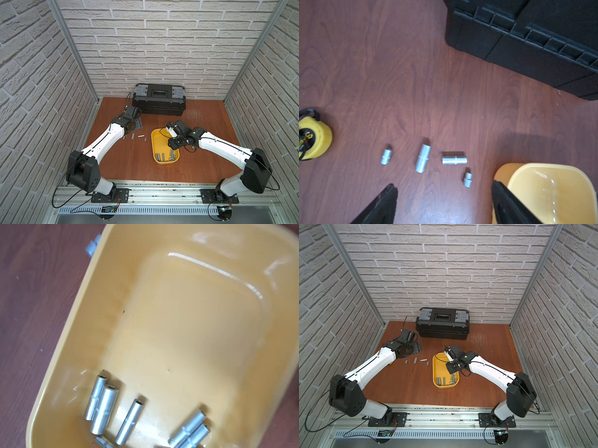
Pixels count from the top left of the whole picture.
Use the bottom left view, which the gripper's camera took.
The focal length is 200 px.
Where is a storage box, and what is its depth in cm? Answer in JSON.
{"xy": [187, 325], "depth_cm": 20.2}
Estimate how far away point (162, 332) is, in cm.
20.6
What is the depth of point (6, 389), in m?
0.234
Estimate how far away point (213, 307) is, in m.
0.199
